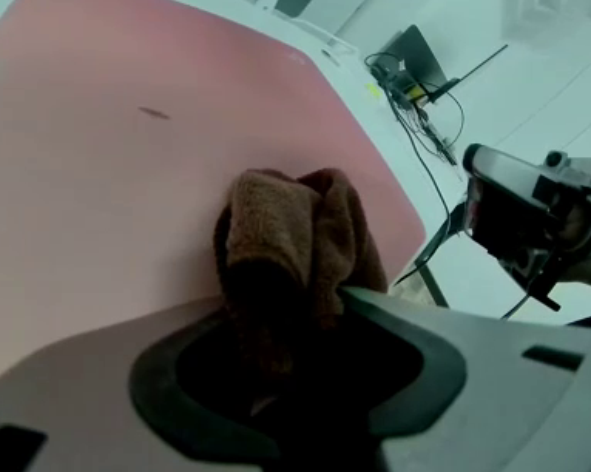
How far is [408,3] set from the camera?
1.789 feet

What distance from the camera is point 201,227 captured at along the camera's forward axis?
12.0 cm

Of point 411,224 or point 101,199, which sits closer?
point 101,199

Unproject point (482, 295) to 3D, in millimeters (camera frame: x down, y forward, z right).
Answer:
(544, 1613, 1474)

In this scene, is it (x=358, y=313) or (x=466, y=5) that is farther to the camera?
(x=466, y=5)

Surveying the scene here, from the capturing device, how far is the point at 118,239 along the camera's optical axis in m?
0.091

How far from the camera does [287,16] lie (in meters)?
0.404

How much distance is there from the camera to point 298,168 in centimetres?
19.5

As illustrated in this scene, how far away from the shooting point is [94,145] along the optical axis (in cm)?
9.4

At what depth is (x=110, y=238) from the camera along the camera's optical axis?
0.089 metres

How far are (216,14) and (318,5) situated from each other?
2.241ft

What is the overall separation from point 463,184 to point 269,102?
1.010 meters

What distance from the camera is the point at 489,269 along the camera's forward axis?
1.523 m

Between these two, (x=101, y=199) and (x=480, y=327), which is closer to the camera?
(x=480, y=327)

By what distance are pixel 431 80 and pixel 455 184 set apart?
0.718m

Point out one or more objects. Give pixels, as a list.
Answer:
- cloth (287, 236)

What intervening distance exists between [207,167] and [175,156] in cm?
2.1

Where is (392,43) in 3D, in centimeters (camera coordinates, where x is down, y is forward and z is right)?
(-69.1, 63.3, 37.1)
